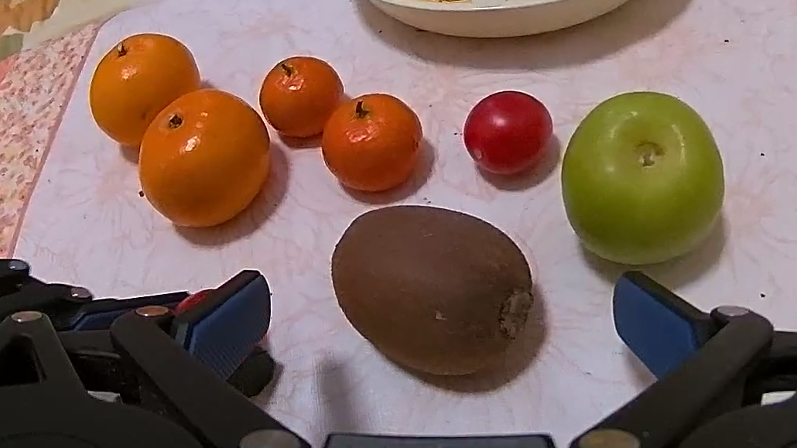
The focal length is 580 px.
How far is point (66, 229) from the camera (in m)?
0.25
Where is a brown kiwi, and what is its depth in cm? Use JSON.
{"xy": [433, 288], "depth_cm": 13.9}
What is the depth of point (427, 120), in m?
0.25
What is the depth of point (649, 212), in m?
0.15
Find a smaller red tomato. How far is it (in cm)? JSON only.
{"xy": [508, 131], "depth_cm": 20.5}
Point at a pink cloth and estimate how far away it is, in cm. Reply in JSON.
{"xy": [778, 68], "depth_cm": 22.7}
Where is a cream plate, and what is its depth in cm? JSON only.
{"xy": [584, 14], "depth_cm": 24.7}
